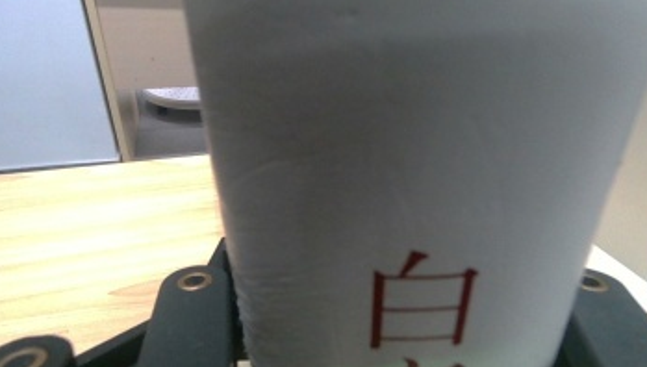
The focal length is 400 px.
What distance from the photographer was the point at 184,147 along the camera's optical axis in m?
1.696

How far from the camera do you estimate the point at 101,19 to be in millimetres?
1199

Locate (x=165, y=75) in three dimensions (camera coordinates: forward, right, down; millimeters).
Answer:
(1358, -530, -365)

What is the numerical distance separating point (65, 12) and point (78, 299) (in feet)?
3.894

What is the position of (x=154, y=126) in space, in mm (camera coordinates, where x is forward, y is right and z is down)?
(1827, -765, -256)

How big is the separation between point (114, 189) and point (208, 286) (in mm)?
332

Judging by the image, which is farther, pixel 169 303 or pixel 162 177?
pixel 162 177

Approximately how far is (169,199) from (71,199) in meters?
0.082

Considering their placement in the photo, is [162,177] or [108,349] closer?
[108,349]

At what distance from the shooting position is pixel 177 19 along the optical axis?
1.271 m

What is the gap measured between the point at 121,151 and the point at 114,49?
1.141 ft

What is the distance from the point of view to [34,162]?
4.305 ft

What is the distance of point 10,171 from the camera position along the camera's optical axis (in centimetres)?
129.8

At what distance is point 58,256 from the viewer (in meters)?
0.287

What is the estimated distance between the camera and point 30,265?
27.7 cm

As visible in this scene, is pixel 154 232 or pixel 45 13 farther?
pixel 45 13

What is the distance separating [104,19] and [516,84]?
1.426 metres

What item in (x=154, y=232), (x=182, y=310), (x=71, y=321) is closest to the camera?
(x=182, y=310)

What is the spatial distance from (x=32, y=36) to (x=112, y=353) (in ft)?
4.573

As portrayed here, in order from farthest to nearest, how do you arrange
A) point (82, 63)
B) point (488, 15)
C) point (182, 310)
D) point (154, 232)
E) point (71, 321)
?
point (82, 63), point (154, 232), point (71, 321), point (182, 310), point (488, 15)

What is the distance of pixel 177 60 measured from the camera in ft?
4.401

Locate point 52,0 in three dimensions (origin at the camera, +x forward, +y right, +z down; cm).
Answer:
(111.0, -74.7, -50.4)

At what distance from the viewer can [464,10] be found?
0.037 m
